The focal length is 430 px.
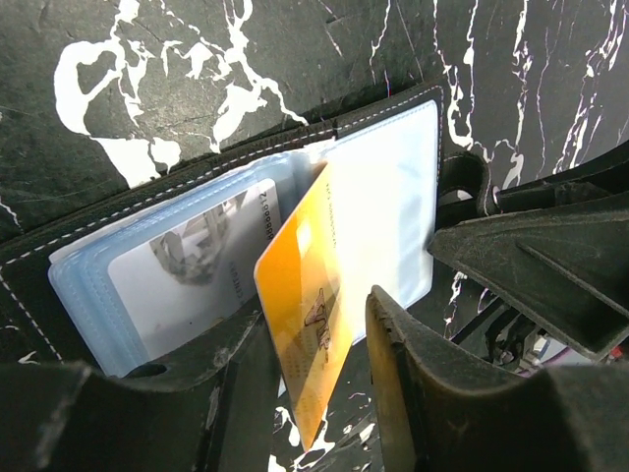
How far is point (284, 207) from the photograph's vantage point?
0.133 meters

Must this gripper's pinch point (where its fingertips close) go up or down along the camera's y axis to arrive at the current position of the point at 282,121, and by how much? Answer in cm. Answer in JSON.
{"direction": "up", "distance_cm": 5.5}

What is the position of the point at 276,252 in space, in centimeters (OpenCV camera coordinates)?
(-1.0, 0.4, 11.0)

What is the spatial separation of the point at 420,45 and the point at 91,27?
113mm

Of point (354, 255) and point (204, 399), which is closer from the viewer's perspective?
point (204, 399)

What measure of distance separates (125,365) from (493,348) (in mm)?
295

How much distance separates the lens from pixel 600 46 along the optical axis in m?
0.256

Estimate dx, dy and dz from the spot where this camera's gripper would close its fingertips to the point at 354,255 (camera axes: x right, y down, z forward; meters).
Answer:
(0.012, -0.012, 0.010)

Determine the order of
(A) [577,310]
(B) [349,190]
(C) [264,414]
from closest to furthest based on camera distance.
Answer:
1. (C) [264,414]
2. (B) [349,190]
3. (A) [577,310]

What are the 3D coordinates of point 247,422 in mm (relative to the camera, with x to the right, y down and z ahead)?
(-14, 39, 89)

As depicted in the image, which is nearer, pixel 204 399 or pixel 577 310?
pixel 204 399

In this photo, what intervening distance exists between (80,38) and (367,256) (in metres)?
0.114

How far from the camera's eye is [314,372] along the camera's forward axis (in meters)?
0.144

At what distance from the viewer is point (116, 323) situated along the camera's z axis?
10.5 cm

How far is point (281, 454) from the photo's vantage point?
0.662ft

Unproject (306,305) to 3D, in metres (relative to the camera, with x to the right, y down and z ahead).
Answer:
(-0.002, 0.021, 0.130)

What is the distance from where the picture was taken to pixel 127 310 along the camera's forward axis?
0.106 metres

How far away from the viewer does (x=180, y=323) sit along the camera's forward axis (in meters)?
0.118

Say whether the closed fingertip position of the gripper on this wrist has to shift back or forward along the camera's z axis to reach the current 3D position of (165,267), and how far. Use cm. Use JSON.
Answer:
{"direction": "back", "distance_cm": 3.9}

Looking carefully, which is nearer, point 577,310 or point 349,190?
point 349,190

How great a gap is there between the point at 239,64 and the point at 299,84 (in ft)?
0.070

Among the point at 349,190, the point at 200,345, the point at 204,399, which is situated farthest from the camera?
the point at 349,190

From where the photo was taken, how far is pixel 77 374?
3.7cm

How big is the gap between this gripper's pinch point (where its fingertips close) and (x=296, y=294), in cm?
2.7

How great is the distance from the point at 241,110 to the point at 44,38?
1.92 inches

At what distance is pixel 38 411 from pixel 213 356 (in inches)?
2.09

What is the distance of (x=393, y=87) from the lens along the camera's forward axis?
0.518 feet
